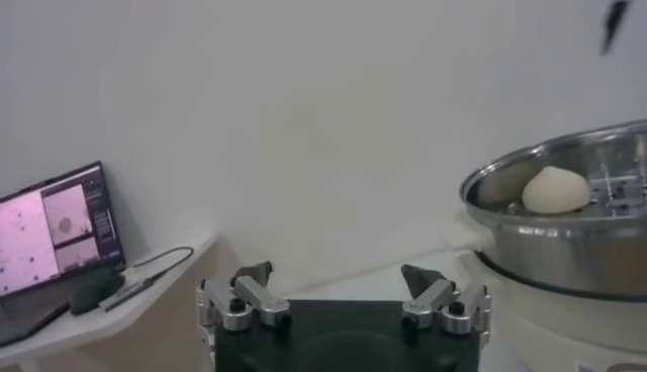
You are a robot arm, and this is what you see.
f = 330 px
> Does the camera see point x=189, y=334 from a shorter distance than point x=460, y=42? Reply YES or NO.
NO.
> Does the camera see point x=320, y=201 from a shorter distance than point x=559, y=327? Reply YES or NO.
NO.
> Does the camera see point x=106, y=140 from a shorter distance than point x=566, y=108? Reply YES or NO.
NO.
